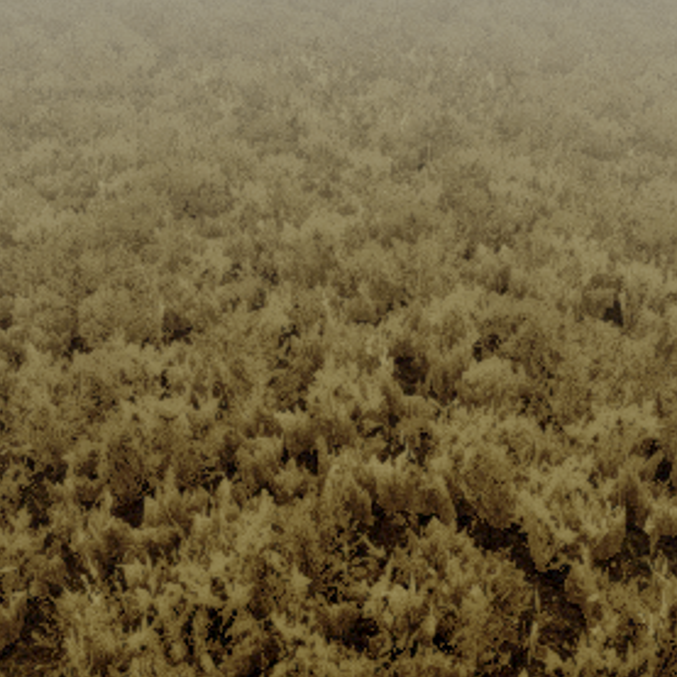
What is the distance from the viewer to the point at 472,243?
25.4ft

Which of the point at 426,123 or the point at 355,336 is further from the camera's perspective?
the point at 426,123

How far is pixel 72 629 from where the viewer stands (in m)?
3.86

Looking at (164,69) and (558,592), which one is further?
(164,69)

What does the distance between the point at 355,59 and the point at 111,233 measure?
7.62m

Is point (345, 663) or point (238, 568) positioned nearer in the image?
point (345, 663)

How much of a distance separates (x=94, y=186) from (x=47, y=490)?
4.83 metres

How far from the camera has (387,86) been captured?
1120 centimetres

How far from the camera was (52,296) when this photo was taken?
634 centimetres

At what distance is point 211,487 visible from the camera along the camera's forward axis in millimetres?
5072

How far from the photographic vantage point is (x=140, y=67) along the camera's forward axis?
14.1 m

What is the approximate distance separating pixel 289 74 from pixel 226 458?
8.72m

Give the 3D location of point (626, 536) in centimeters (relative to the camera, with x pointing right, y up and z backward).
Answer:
(173, -116, -464)

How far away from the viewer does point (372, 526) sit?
4815 millimetres

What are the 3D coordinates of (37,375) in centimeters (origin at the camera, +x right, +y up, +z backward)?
(-208, -23, -571)

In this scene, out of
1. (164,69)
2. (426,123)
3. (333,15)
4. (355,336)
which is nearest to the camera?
(355,336)

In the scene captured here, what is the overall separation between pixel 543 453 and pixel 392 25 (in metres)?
13.4

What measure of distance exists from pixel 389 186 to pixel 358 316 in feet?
7.25

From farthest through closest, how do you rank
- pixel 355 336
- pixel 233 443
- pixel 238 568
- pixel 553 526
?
pixel 355 336, pixel 233 443, pixel 553 526, pixel 238 568

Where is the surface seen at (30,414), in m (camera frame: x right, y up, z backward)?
(-1.91, -0.45, -5.14)

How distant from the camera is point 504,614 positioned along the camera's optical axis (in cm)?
384

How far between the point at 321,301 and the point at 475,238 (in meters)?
2.10

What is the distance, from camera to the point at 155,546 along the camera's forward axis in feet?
15.2
